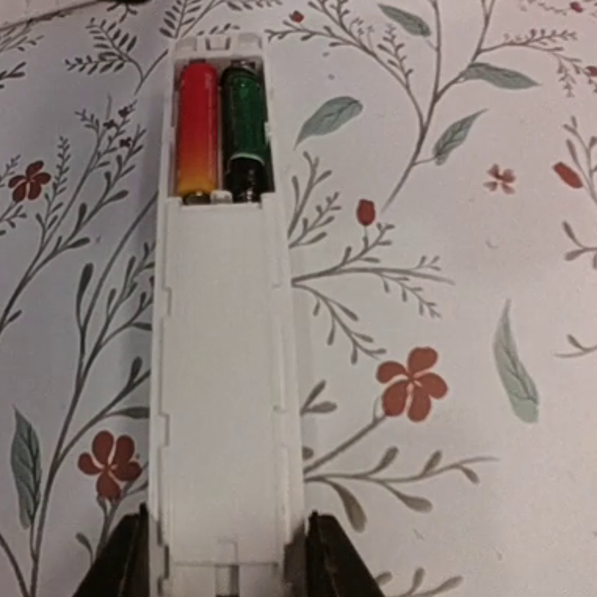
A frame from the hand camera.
To point right at the black battery near (x=246, y=129), I need to shift 0.004 meters to the right and 0.063 meters up.
In the pointing direction, the distance still to close between the jaws and the black battery near (x=246, y=129) is 0.068 meters.
From the fingertips, the distance to the red-orange battery near (x=196, y=129) comes to 0.093 meters.
To point right at the remote control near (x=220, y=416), I need to shift 0.002 meters to the left and 0.020 meters up.
The forward distance from the fingertips along the tool axis to the remote control is 0.014 meters.
